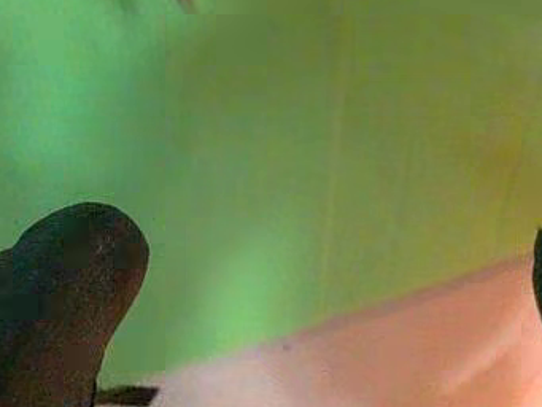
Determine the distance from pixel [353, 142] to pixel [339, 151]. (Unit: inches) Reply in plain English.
Pixel [353, 142] and pixel [339, 151] are 0.3 inches apart.
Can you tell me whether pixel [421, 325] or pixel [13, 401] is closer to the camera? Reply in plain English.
Of pixel [421, 325] and pixel [13, 401], the camera is closer to pixel [13, 401].
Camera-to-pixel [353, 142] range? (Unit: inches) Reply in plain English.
Seen from the camera, pixel [353, 142] lies at a depth of 12.1 inches.
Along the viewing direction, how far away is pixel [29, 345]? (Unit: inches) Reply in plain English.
The camera is separated from pixel [29, 345] by 2.6 inches.
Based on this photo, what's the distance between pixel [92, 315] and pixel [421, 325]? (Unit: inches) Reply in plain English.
The segment joining pixel [92, 315] and pixel [421, 325] has a length of 15.2 inches.
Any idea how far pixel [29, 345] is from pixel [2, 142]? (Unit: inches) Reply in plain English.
Pixel [29, 345] and pixel [2, 142] are 7.3 inches apart.
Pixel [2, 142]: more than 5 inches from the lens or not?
yep
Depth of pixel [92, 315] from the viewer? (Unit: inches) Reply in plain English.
The depth of pixel [92, 315] is 3.2 inches.
